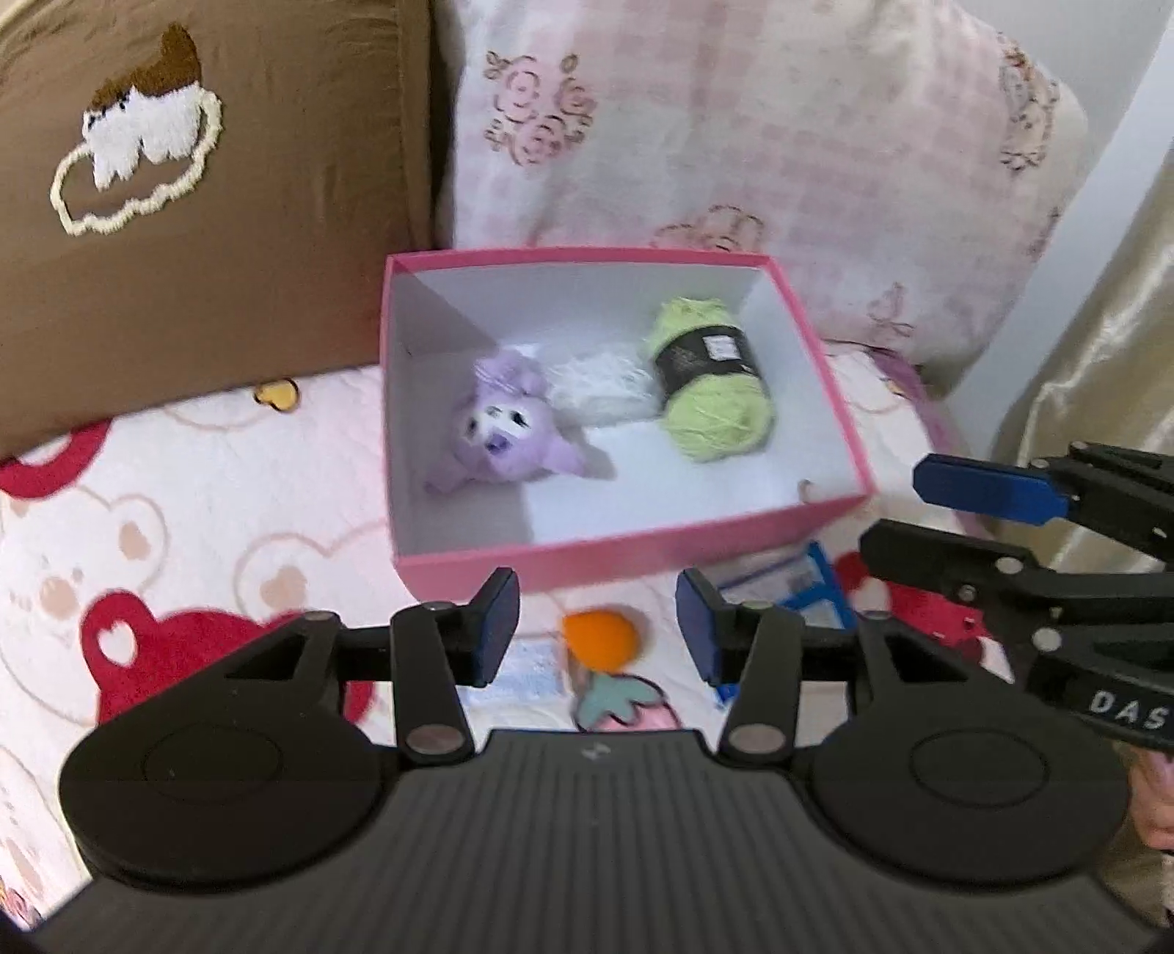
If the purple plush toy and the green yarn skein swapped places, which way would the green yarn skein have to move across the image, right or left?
left
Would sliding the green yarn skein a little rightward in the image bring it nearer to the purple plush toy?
no
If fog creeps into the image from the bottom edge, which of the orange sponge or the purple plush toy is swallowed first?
the orange sponge
